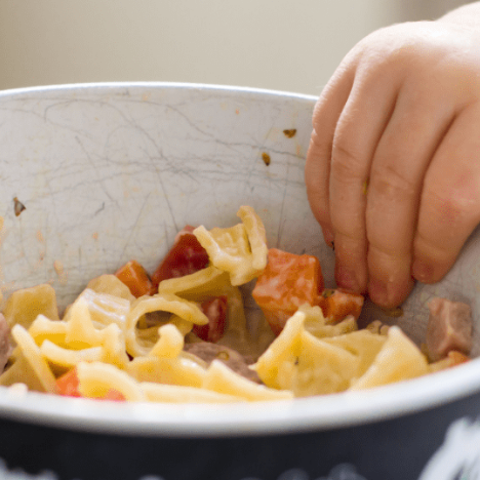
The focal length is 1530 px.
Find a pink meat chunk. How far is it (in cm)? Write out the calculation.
Position in the image: (448, 328)
Opposite edges: (440, 359), (453, 301)
Apparent size = √((453 - 440)² + (359 - 301)²) = 59 px
Physical size ≈ 1.1 cm
Depth = focal length × physical size / apparent size = 1530 × 1.1 / 59 = 28.5 cm
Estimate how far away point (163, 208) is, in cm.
31.4
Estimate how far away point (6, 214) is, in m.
0.301
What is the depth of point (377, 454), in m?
0.209
